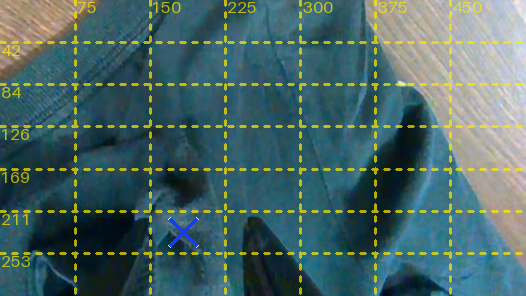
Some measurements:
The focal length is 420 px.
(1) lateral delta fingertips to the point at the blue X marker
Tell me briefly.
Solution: Around 8mm left.
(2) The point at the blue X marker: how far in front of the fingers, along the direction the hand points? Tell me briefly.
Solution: About 63mm, forward only.
